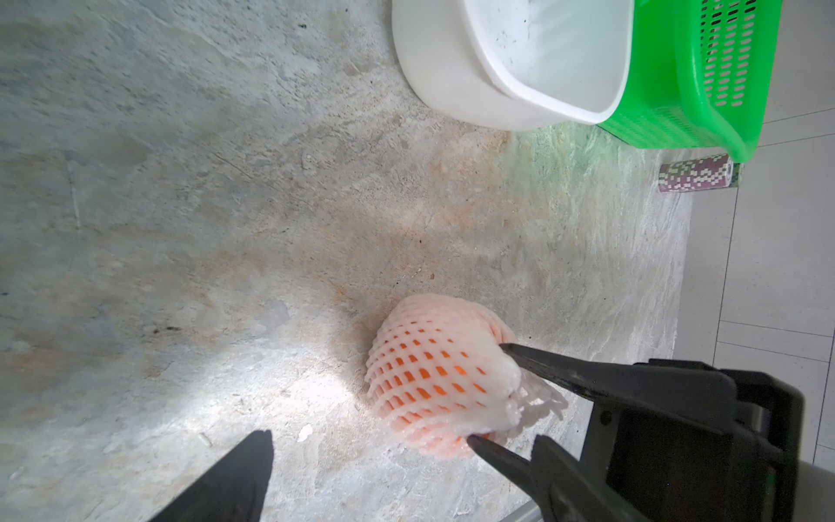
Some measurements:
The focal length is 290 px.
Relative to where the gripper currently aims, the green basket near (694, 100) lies 18.3 cm to the right and 9.7 cm up.
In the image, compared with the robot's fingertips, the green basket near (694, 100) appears higher.
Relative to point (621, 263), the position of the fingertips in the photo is lower.
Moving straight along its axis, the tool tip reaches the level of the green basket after 14.9 cm.
